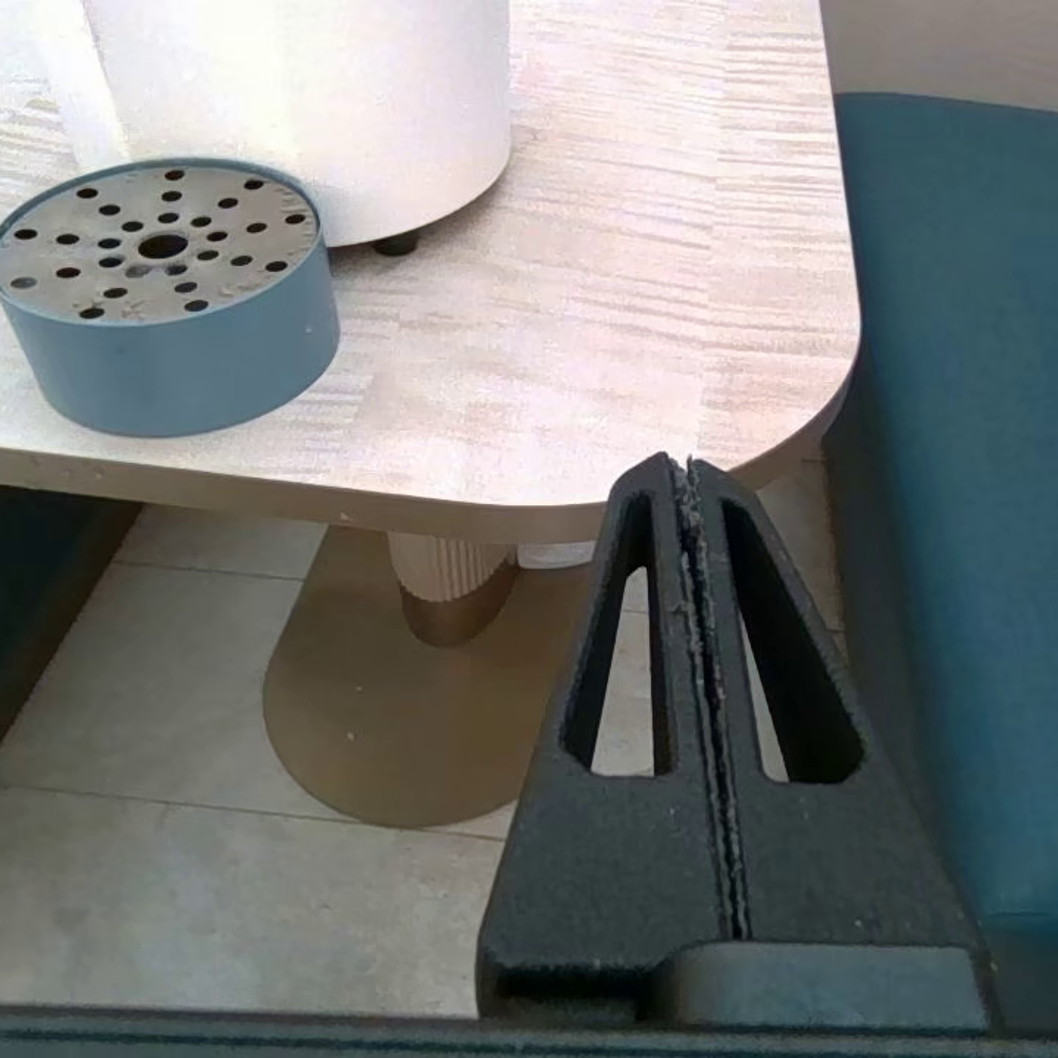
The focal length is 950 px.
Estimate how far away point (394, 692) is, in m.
1.12
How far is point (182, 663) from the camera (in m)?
1.14
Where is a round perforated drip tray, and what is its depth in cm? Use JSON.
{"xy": [159, 276], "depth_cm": 36.7}
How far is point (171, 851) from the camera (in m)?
0.99
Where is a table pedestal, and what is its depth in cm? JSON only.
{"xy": [407, 688], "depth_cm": 112.0}
